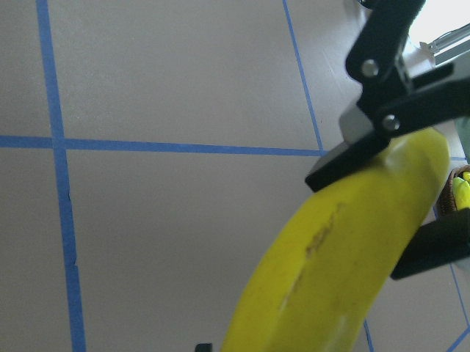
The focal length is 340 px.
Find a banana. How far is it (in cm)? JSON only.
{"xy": [312, 289], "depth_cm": 11.3}
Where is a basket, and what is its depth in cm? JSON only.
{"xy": [446, 207], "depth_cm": 81.7}
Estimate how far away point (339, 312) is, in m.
0.12
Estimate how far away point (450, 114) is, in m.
0.12
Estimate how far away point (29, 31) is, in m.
0.30
